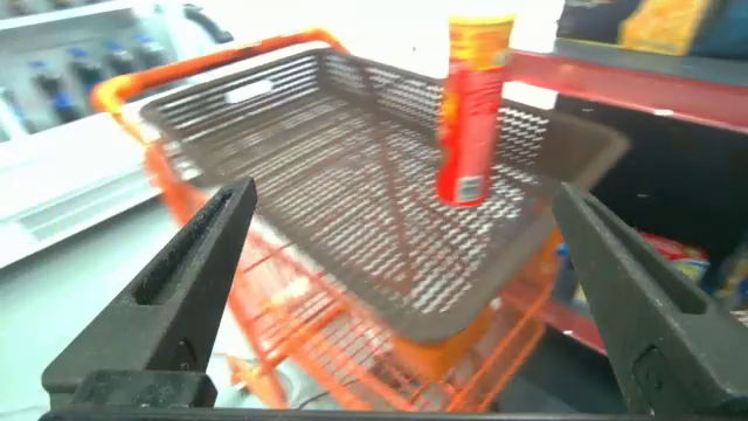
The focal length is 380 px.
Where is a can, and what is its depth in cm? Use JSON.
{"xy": [479, 34], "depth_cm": 32.3}
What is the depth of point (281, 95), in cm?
66.6
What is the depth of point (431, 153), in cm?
55.0
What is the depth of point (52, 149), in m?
1.28
